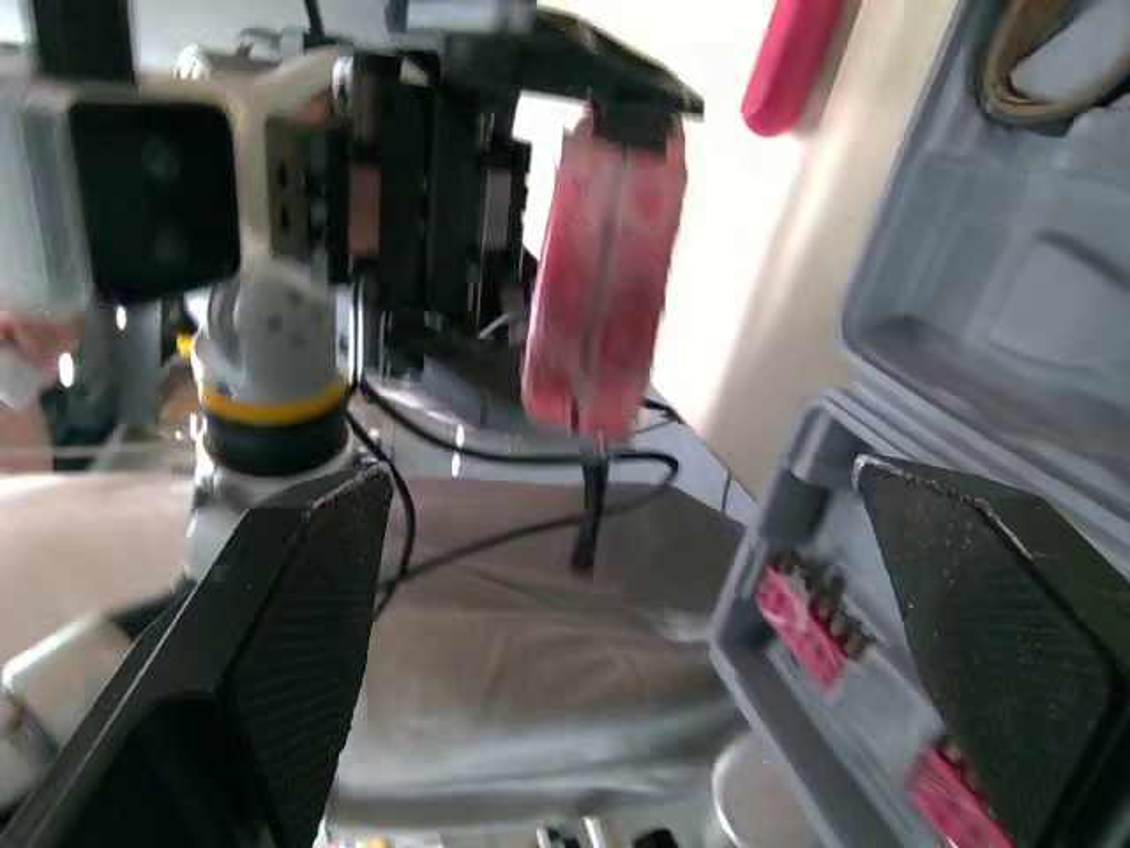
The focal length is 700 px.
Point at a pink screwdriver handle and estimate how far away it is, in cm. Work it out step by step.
Position in the image: (797, 64)
Opposite edges: (757, 53), (819, 74)
Apparent size = √((819 - 757)² + (74 - 53)²) = 65 px
Real size ≈ 2.5 cm
Depth = focal length · real size / apparent size = 700 · 2.5 / 65 = 26.9 cm
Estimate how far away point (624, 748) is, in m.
0.608
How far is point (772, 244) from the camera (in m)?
0.277
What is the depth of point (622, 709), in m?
0.600
